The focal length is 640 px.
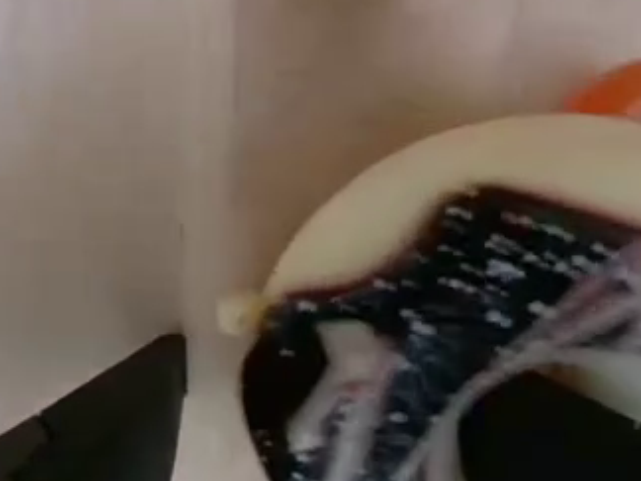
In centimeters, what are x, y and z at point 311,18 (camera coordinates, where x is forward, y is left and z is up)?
(9.8, 0.2, 3.3)

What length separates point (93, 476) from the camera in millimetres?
62

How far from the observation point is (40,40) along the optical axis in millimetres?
87

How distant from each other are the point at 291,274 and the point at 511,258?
0.029 m

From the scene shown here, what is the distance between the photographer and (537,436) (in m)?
0.080

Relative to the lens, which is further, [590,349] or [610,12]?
[610,12]

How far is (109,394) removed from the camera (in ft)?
0.254

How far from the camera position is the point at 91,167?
9.4 centimetres

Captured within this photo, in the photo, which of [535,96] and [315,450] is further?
[535,96]

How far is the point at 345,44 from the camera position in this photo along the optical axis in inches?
3.96

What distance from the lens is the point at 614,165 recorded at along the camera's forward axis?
0.087 meters

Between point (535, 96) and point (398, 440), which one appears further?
point (535, 96)

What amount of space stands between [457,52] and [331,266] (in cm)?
4.4

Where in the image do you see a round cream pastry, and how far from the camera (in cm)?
(545, 288), 8.6 cm

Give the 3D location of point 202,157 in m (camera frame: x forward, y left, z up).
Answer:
(0.099, 0.019, 0.013)

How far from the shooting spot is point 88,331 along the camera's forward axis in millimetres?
101
